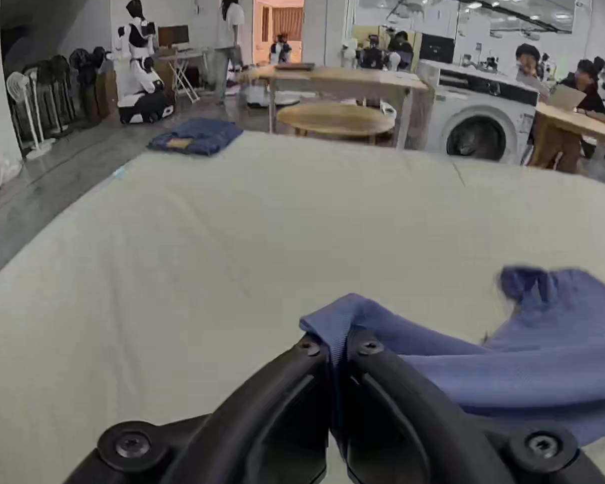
Q: Give the depth of pixel column 494, row 127 relative to the camera. Round it.
A: 115 cm
Q: Who is nearer to the camera, pixel column 146, row 64 or pixel column 182, row 415?
A: pixel column 182, row 415
Q: Tell me whether pixel column 548, row 337 is closer to the camera than pixel column 334, row 232.
A: yes
Q: From the camera, how far is pixel column 463, row 132? Round it.
A: 122 cm
